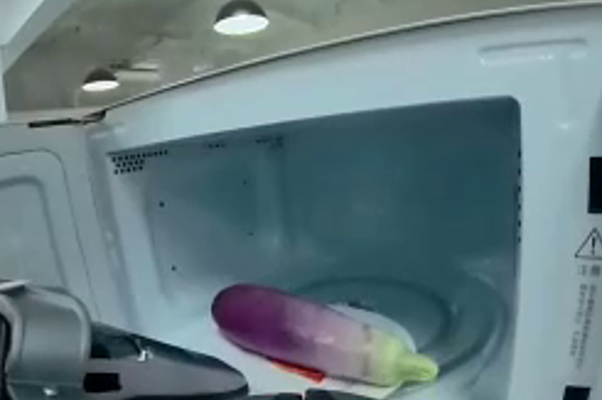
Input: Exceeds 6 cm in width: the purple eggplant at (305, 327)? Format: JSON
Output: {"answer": false}
